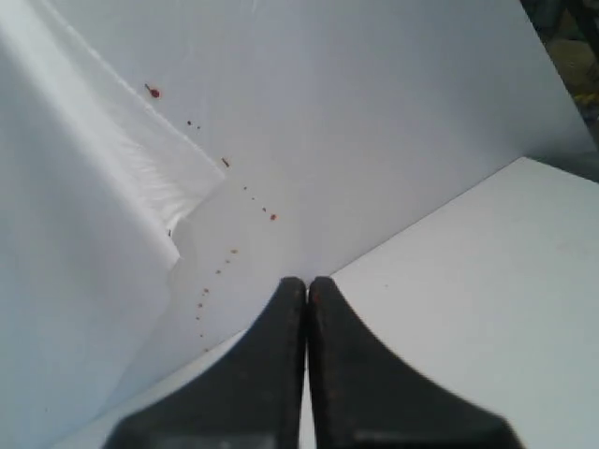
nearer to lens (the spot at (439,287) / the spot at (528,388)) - the spot at (528,388)
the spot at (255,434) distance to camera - 5.1 cm
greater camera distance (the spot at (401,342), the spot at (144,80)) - the spot at (144,80)
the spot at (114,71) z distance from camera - 62.1 cm
